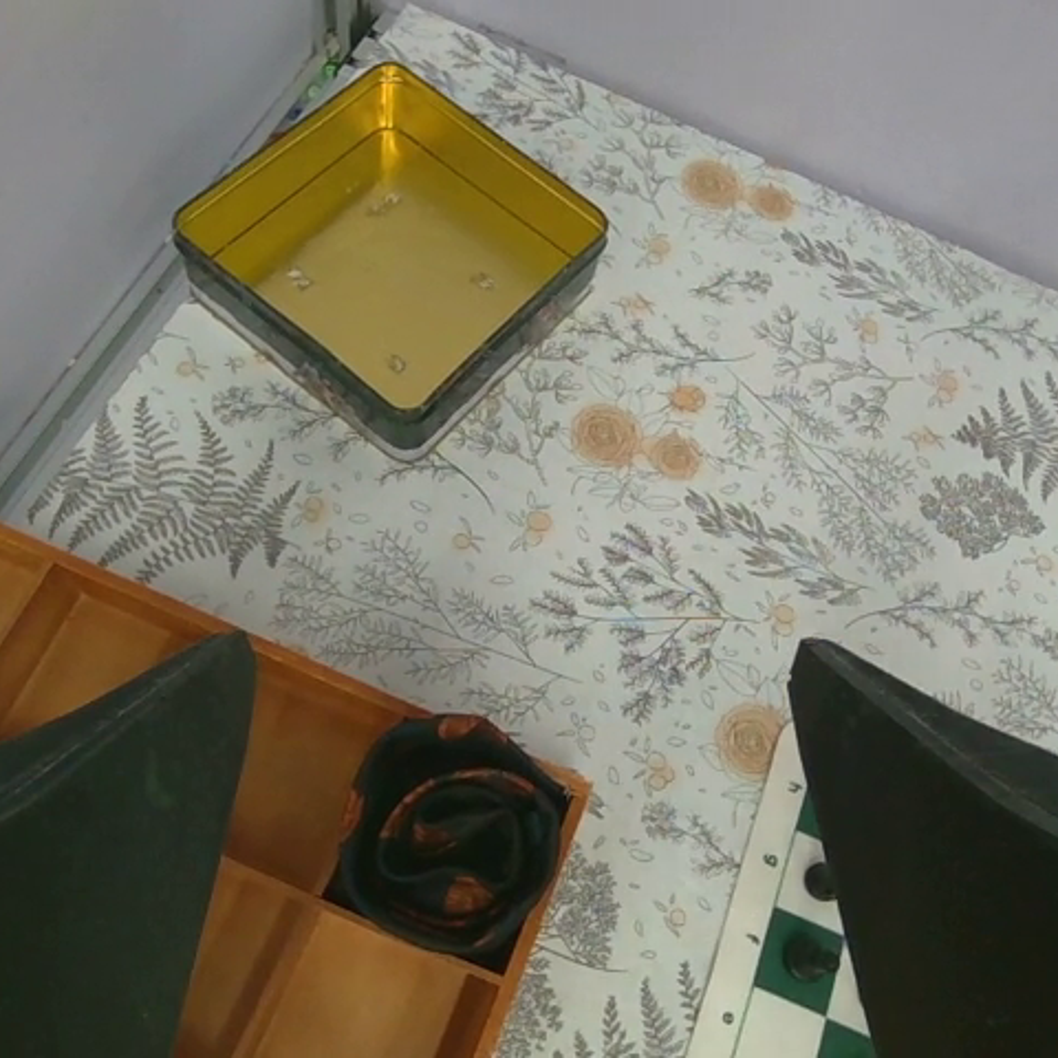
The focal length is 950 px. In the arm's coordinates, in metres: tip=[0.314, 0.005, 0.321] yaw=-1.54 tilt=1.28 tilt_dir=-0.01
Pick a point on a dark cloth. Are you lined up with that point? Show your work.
Dark cloth: pixel (455, 803)
Where the gripper would land, going straight down: (446, 834)
Error right in the picture ≈ 0.002 m
Error up in the picture ≈ 0.012 m
Picture right, in the arm's axes = (cos(yaw), sin(yaw)) = (cos(-1.54), sin(-1.54)) = (0.031, -1.000)
Picture up, in the arm's axes = (-sin(yaw), cos(yaw)) = (1.000, 0.031)
Move = error right × picture right + error up × picture up = 0.002 × (0.031, -1.000) + 0.012 × (1.000, 0.031) = (0.012, -0.002) m
Goal = tip + move = (0.314, 0.005) + (0.012, -0.002) = (0.326, 0.003) m
Distance to move = √(0.012² + (-0.002)²) = 0.012 m
Lined up (within 0.02 m)? 0.012 < 0.02, so yes
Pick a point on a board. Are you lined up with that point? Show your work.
Board: pixel (772, 1015)
Where the gripper would land, going straight down: (446, 834)
Error right in the picture ≈ 0.152 m
Error up in the picture ≈ -0.072 m
Picture right, in the arm's axes = (cos(yaw), sin(yaw)) = (cos(-1.54), sin(-1.54)) = (0.031, -1.000)
Picture up, in the arm's axes = (-sin(yaw), cos(yaw)) = (1.000, 0.031)
Move = error right × picture right + error up × picture up = 0.152 × (0.031, -1.000) + (-0.072) × (1.000, 0.031) = (-0.067, -0.154) m
Goal = tip + move = (0.314, 0.005) + (-0.067, -0.154) = (0.247, -0.149) m
Distance to move = √((-0.067)² + (-0.154)²) = 0.168 m
Lined up (within 0.02 m)? 0.168 ≥ 0.02, so no
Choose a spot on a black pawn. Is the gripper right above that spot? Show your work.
Black pawn: pixel (812, 959)
Where the gripper would land, going straight down: (446, 834)
Error right in the picture ≈ 0.173 m
Error up in the picture ≈ -0.049 m
Picture right, in the arm's axes = (cos(yaw), sin(yaw)) = (cos(-1.54), sin(-1.54)) = (0.031, -1.000)
Picture up, in the arm's axes = (-sin(yaw), cos(yaw)) = (1.000, 0.031)
Move = error right × picture right + error up × picture up = 0.173 × (0.031, -1.000) + (-0.049) × (1.000, 0.031) = (-0.044, -0.175) m
Goal = tip + move = (0.314, 0.005) + (-0.044, -0.175) = (0.270, -0.170) m
Distance to move = √((-0.044)² + (-0.175)²) = 0.180 m
Lined up (within 0.02 m)? 0.180 ≥ 0.02, so no
